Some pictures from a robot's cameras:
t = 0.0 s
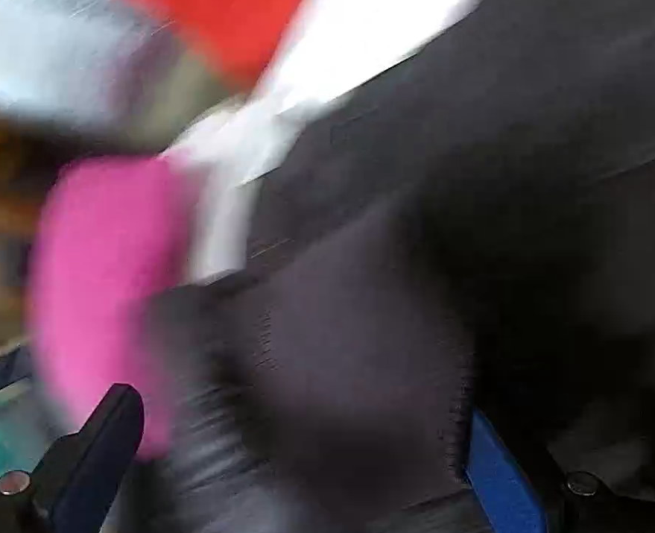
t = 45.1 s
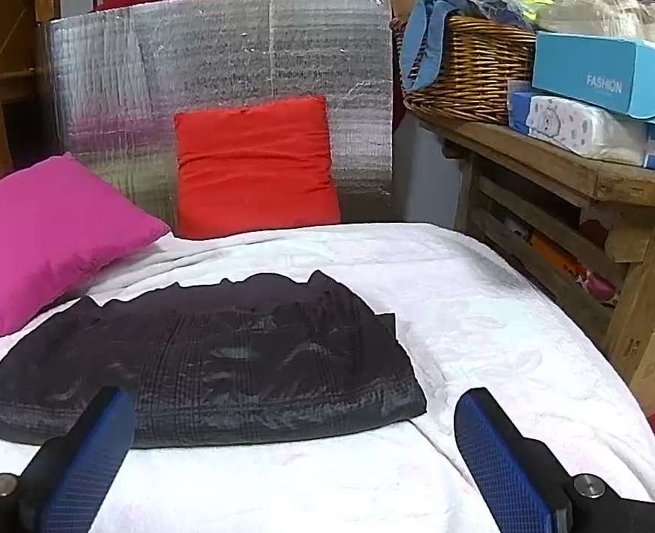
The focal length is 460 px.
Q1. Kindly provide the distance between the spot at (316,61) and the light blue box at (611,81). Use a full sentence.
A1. The distance separating the spot at (316,61) and the light blue box at (611,81) is roughly 0.81 metres.

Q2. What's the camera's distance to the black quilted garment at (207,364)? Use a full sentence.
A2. The z-distance from the camera to the black quilted garment at (207,364) is 0.47 metres.

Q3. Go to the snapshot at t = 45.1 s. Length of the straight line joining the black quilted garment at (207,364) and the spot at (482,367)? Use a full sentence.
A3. Between the black quilted garment at (207,364) and the spot at (482,367), the distance is 0.35 metres.

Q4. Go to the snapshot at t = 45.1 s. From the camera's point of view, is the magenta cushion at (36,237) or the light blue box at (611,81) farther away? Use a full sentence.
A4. Out of the light blue box at (611,81) and the magenta cushion at (36,237), the one further from the camera is the magenta cushion.

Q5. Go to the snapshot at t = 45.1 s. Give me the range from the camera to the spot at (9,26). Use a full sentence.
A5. Along the camera's viewing axis, the spot at (9,26) is 0.90 metres out.

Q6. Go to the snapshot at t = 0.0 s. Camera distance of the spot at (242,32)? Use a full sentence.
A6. From the lens, the spot at (242,32) is about 0.55 metres away.

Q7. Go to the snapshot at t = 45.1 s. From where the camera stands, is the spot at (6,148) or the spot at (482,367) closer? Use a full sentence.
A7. Of the spot at (6,148) and the spot at (482,367), the one in front from the camera's view is the spot at (482,367).

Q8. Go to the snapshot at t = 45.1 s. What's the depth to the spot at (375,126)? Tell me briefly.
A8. The spot at (375,126) is at a depth of 1.22 metres.

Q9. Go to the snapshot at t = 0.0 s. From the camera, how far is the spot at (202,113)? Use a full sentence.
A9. The camera sees the spot at (202,113) at a depth of 0.91 metres.

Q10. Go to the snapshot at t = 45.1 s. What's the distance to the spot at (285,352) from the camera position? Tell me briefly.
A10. The depth at the spot at (285,352) is 0.50 metres.

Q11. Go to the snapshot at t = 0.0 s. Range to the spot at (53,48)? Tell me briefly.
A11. The spot at (53,48) sits 0.70 metres from the camera.

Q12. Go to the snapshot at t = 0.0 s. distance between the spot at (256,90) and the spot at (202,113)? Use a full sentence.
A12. Measured point to point, the spot at (256,90) and the spot at (202,113) are 0.37 metres apart.

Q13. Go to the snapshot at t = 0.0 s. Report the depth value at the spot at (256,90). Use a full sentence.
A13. In camera coordinates, the spot at (256,90) has a depth of 0.58 metres.

